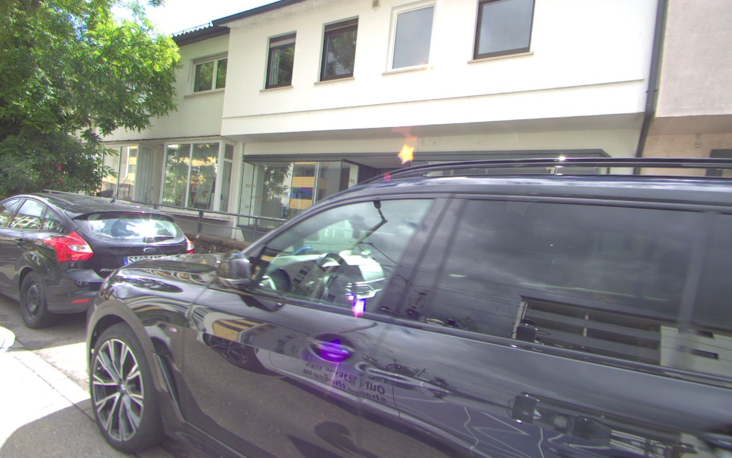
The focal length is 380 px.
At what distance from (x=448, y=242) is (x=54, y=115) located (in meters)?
11.6

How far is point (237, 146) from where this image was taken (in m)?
12.0

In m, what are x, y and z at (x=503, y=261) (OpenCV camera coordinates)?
(0.48, 0.08, 1.33)

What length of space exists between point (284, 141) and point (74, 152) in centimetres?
566

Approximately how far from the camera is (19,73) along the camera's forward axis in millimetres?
8563

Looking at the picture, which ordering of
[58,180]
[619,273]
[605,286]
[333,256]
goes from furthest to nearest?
1. [58,180]
2. [333,256]
3. [605,286]
4. [619,273]

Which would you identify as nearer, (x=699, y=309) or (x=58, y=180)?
(x=699, y=309)

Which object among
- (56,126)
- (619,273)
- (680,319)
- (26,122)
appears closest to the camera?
(619,273)

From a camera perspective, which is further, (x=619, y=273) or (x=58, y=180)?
(x=58, y=180)

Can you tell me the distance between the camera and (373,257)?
10.8 feet

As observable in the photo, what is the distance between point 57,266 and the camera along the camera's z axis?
12.8ft

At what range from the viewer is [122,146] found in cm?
1454

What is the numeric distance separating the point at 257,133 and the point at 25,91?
5.13 m

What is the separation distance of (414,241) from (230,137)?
10816mm

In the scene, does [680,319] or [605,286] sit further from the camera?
[680,319]

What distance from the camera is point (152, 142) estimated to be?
44.2 ft

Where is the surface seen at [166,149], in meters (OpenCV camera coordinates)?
(-6.99, -3.00, 13.09)

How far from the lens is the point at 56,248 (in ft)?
13.2

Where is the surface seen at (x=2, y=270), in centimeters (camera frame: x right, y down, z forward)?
(-452, 37, 465)

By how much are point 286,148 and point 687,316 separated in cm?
1056

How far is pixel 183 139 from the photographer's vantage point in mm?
12413

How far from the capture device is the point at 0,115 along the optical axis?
8.55m

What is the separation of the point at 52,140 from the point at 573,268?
1389 cm
